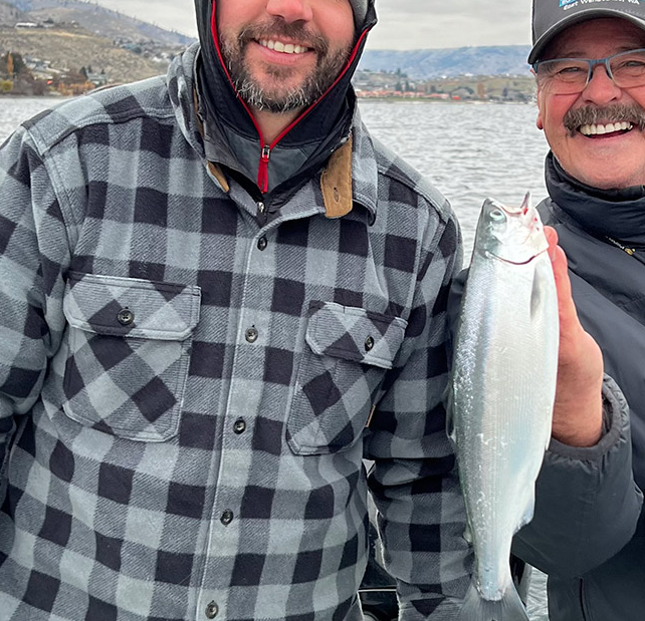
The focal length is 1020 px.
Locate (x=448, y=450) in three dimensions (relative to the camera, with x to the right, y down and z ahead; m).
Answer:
(0.32, 0.36, 2.55)

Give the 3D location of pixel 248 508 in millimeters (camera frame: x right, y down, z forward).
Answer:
(-162, 442, 2292)

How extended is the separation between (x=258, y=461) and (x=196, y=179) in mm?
656

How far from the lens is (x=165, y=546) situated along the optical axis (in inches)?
89.0

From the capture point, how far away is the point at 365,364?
2.39 metres

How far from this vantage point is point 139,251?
2307 mm

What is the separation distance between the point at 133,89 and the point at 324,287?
64cm

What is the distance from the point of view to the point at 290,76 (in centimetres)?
233

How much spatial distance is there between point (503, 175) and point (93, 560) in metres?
28.3

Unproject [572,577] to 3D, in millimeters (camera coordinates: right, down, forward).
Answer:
(588, 631, 2346)

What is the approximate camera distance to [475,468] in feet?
6.43

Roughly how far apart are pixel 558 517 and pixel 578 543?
0.29 ft

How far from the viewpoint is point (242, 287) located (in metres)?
2.33

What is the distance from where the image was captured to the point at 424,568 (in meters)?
2.61

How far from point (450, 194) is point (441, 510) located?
2150cm

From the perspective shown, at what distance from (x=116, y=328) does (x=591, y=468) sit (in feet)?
3.48

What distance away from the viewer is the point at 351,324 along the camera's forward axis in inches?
93.2

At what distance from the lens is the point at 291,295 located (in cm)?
235
